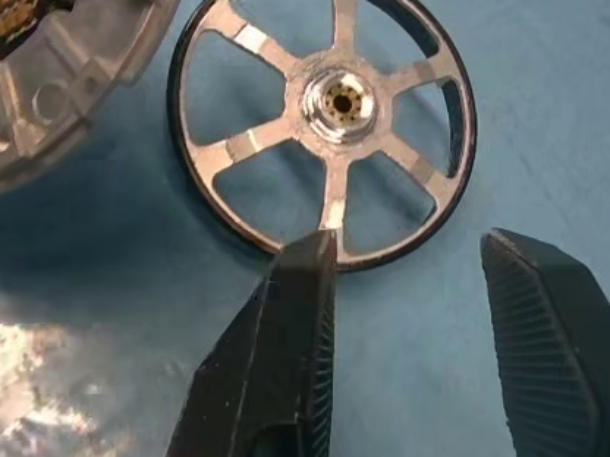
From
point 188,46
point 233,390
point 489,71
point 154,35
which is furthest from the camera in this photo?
point 489,71

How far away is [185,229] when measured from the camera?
0.512 feet

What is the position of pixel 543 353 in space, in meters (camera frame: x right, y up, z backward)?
(0.030, -0.016, -0.072)

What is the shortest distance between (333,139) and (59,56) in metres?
0.071

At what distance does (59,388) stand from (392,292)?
8.6 cm

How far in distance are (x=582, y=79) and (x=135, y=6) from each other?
19.1cm

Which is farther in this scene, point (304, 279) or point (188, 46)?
point (188, 46)

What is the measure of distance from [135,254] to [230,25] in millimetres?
63

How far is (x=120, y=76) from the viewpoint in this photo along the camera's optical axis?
0.095 metres

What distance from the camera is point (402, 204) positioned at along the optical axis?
0.177 meters

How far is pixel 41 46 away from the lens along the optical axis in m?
0.102

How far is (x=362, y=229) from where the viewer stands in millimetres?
170

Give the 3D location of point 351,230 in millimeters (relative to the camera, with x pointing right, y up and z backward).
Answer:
(14, -1, -170)

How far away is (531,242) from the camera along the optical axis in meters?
0.091

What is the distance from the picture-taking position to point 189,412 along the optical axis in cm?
6.6

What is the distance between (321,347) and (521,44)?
19.3 cm

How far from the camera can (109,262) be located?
14.8 centimetres

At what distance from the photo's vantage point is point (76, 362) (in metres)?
0.138

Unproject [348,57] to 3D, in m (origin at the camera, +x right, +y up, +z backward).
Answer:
(0.012, 0.046, -0.153)

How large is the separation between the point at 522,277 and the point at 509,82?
152mm

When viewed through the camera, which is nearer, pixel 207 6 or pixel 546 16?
pixel 207 6

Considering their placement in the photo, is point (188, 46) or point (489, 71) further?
point (489, 71)

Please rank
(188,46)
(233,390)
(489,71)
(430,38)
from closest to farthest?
(233,390) < (188,46) < (430,38) < (489,71)
